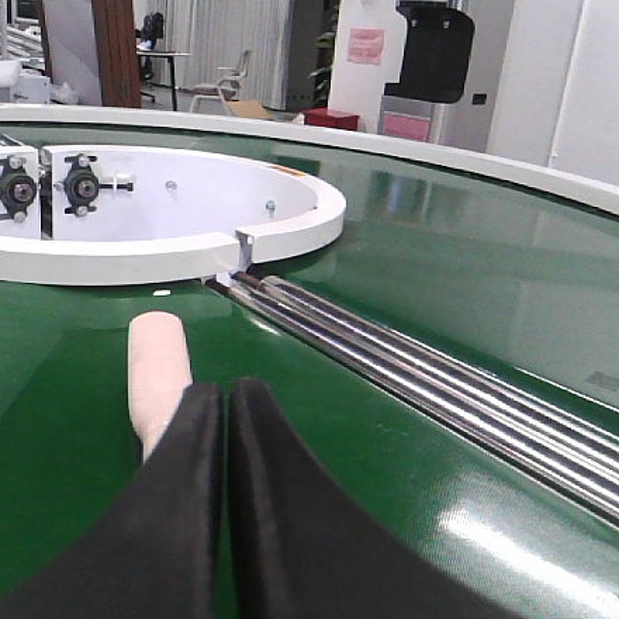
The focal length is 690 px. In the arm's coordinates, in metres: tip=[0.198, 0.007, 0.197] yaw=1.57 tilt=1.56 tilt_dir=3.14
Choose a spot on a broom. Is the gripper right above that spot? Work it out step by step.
Broom: at (158, 373)
Where the gripper would land: below the picture
Gap right in the picture: about -0.022 m
Gap up in the picture: about 0.255 m
Picture right, in the arm's axes = (cos(yaw), sin(yaw)) = (cos(1.57), sin(1.57)) = (0.001, 1.000)
Picture up, in the arm's axes = (-sin(yaw), cos(yaw)) = (-1.000, 0.001)
Move = gap right * picture right + gap up * picture up = -0.022 * (0.001, 1.000) + 0.255 * (-1.000, 0.001) = (-0.255, -0.022) m
Goal = tip + move = (0.198, 0.007) + (-0.255, -0.022) = (-0.057, -0.015) m
Length of the move = sqrt((-0.255)^2 + (-0.022)^2) = 0.256 m
Lined up (within 0.02 m)? 0.256 >= 0.02, so no
